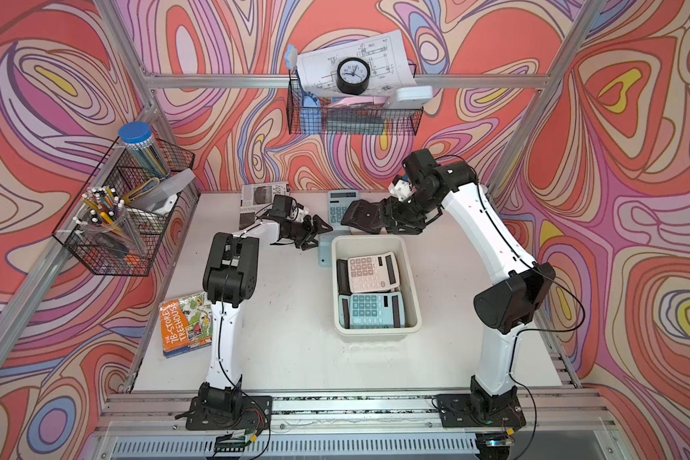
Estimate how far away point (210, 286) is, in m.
0.612
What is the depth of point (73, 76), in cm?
67.3
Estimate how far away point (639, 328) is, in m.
0.666
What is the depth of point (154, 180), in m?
0.775
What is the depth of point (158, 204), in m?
0.740
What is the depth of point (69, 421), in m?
0.659
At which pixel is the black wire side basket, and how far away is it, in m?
(117, 223), 0.626 m
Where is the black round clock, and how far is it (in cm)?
(353, 73), 79.9 cm
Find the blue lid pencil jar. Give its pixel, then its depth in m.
(138, 136), 0.703 m
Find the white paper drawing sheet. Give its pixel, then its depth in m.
(377, 64), 0.846 m
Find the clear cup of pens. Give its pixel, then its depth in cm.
(102, 213), 57.1 cm
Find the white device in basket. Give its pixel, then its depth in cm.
(409, 96), 71.1 cm
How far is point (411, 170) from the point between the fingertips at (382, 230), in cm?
19.5
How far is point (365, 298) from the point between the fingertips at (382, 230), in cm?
20.6
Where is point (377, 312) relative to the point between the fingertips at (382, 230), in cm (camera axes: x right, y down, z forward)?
-0.9, 22.4, 2.9
